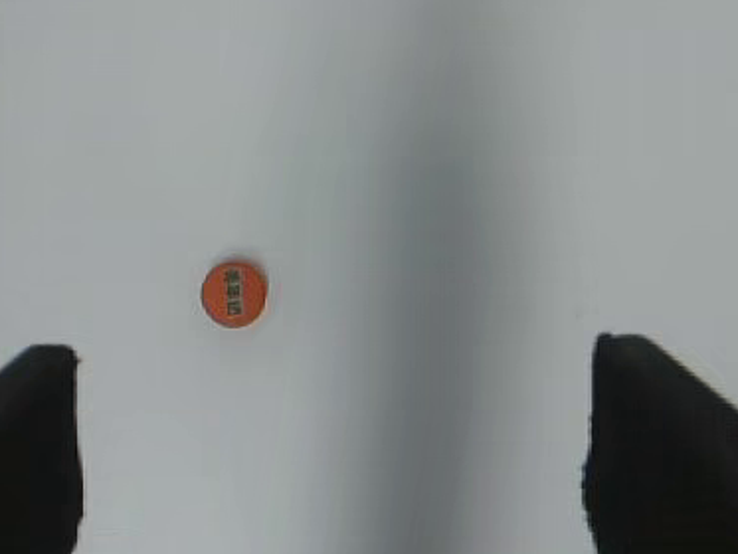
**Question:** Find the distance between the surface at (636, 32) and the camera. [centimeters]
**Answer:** ~45.6 centimeters

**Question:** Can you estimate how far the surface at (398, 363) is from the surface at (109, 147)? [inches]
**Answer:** ~6.4 inches

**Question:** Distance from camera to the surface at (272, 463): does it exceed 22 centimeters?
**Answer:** yes

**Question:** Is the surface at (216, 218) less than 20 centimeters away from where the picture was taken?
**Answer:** no

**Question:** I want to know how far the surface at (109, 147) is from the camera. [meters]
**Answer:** ~0.433 meters

